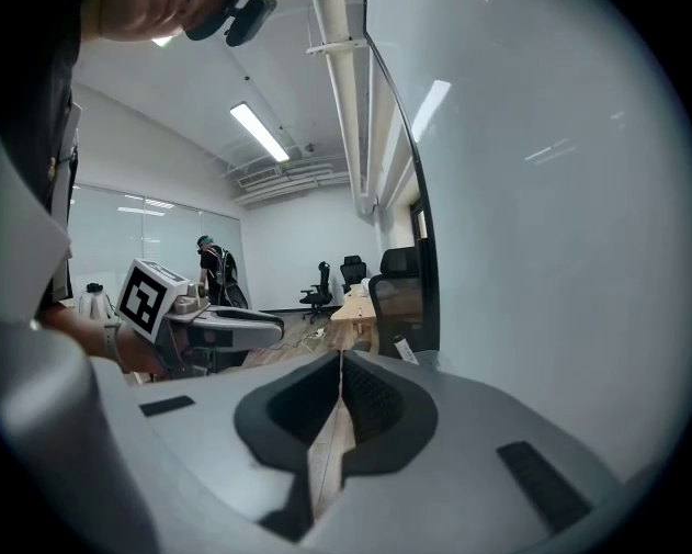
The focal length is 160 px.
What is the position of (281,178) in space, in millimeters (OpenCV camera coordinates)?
(-1303, -1980, 2899)

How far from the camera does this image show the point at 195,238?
91.69 inches

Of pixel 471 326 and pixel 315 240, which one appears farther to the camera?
pixel 315 240

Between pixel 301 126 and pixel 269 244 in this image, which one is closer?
pixel 301 126

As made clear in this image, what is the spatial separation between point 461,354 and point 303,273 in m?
3.401

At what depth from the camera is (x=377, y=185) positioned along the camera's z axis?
6.199ft

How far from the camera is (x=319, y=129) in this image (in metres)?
2.021

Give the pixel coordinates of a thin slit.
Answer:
(341, 364)

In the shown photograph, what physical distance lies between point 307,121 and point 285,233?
2192mm

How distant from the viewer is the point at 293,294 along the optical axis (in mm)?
3471

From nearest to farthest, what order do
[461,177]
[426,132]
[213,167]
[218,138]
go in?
[461,177] < [426,132] < [218,138] < [213,167]

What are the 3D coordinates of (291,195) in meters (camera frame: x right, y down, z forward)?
(-1.213, -1.791, 3.333)

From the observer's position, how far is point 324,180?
296.9 cm

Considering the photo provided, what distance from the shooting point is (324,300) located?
3069mm

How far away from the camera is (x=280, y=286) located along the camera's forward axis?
349.9 cm

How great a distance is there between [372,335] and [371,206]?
2.080 metres

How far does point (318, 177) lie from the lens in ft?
9.398

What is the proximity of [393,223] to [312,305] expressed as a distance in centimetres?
211.5
